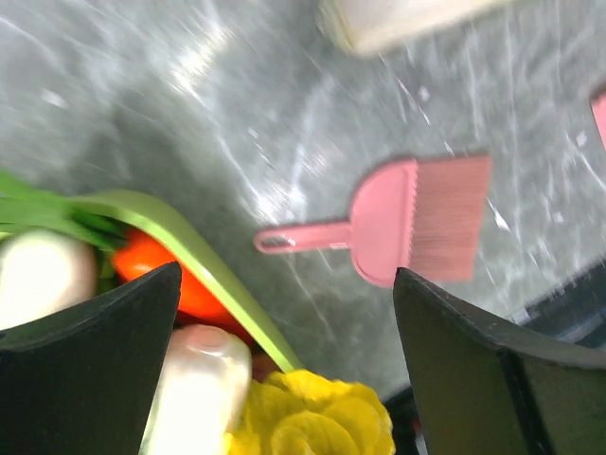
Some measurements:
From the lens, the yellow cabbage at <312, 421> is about 0.269m away.
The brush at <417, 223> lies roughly 0.202m from the fingertips.
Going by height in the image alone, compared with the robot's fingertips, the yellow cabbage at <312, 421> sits lower.
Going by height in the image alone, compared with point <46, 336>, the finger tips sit higher.
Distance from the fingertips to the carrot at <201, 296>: 0.125m.
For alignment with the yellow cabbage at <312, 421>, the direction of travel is right.
